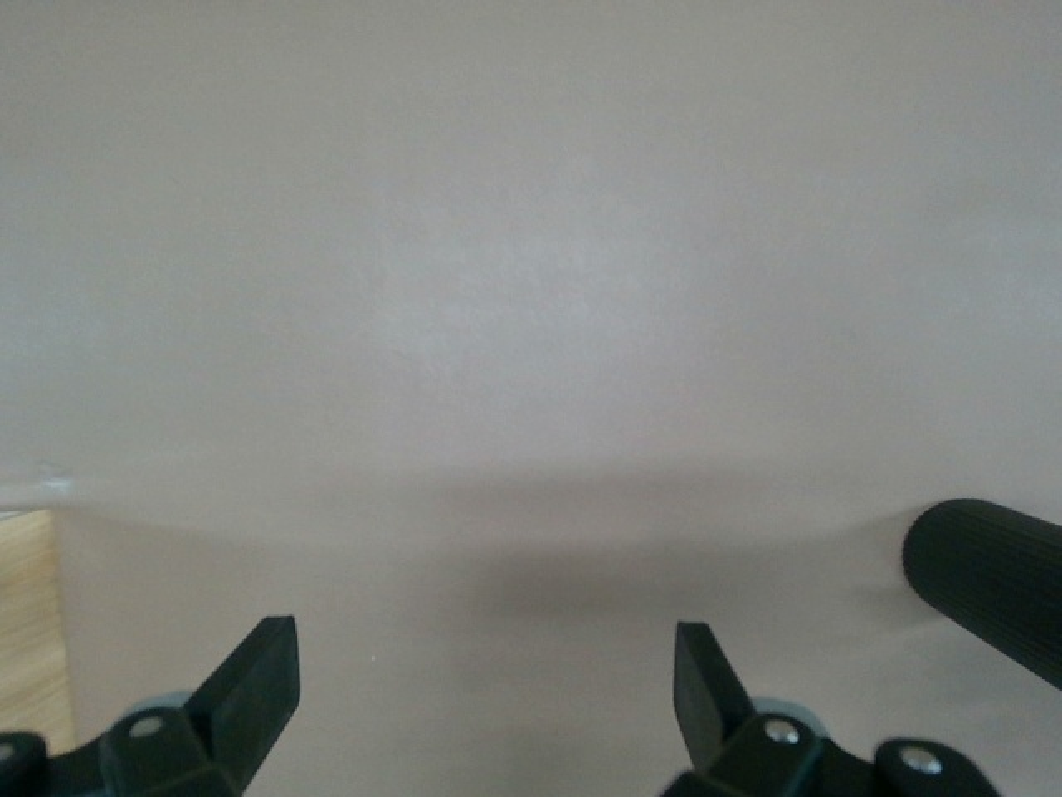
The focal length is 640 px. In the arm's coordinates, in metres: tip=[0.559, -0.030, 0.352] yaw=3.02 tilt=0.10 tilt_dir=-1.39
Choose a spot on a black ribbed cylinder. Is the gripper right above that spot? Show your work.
Black ribbed cylinder: pixel (983, 560)
Where the gripper would land: (531, 466)
Error right in the image ≈ 0.312 m
Error up in the image ≈ -0.060 m
Image right, in the arm's axes = (cos(yaw), sin(yaw)) = (cos(3.02), sin(3.02)) = (-0.993, 0.121)
Image up, in the arm's axes = (-sin(yaw), cos(yaw)) = (-0.121, -0.993)
Move = error right * image right + error up * image up = 0.312 * (-0.993, 0.121) + (-0.060) * (-0.121, -0.993) = (-0.303, 0.097) m
Goal = tip + move = (0.559, -0.030) + (-0.303, 0.097) = (0.256, 0.067) m
Length of the move = sqrt((-0.303)^2 + 0.097^2) = 0.318 m
Lined up (within 0.02 m)? 0.318 >= 0.02, so no
